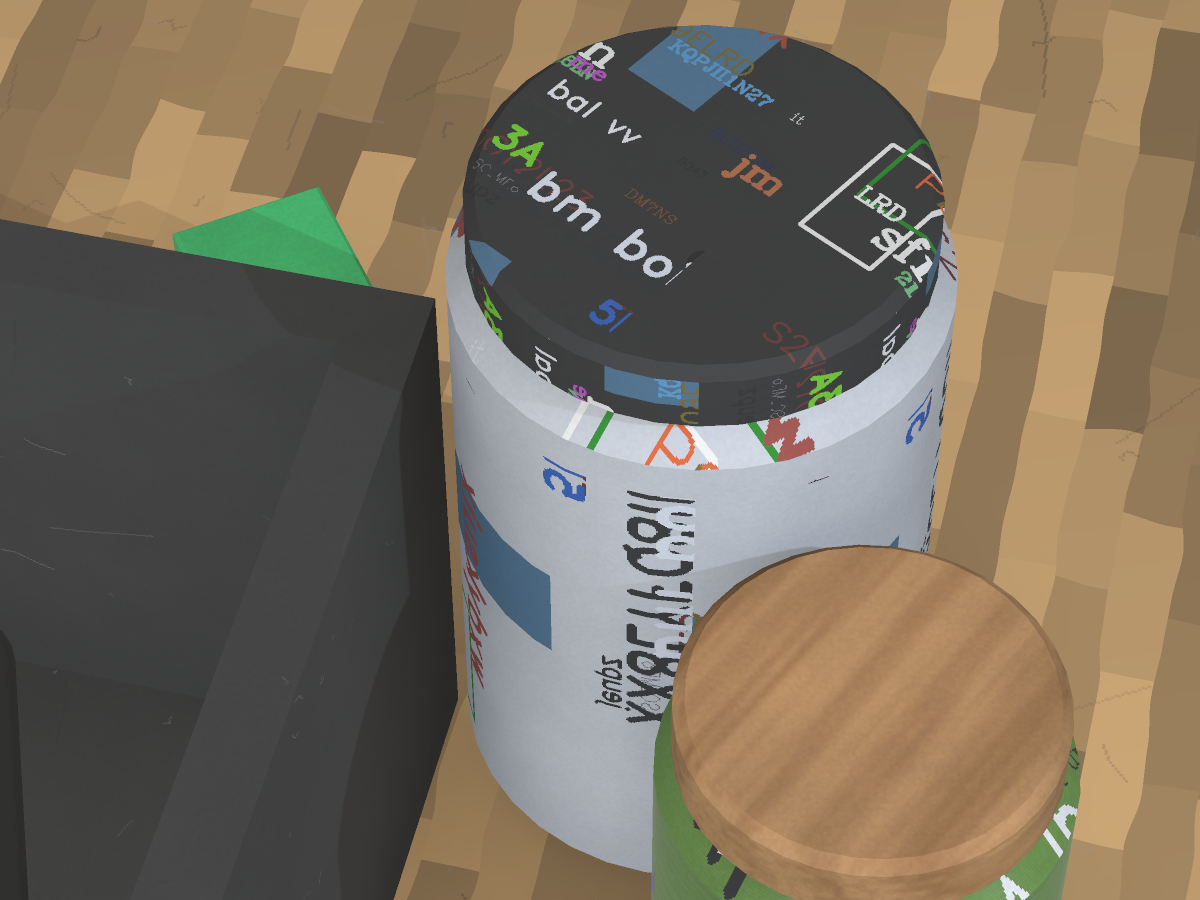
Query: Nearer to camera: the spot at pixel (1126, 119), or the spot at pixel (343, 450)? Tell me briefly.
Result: Closer: the spot at pixel (343, 450)
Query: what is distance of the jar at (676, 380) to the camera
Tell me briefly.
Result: Depth: 23.0 inches.
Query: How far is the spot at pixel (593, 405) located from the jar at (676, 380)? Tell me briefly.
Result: Roughly 0.8 inches in a straight line.
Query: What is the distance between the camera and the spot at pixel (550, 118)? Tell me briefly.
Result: 24.3 inches or so.
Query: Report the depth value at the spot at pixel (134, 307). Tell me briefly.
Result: Close to 24.8 inches.
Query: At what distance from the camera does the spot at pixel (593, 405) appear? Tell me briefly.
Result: The camera is 23.6 inches from the spot at pixel (593, 405).
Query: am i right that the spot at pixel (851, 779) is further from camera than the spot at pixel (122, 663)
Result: No.
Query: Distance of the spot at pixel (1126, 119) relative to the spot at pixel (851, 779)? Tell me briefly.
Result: It's about 11.1 inches.
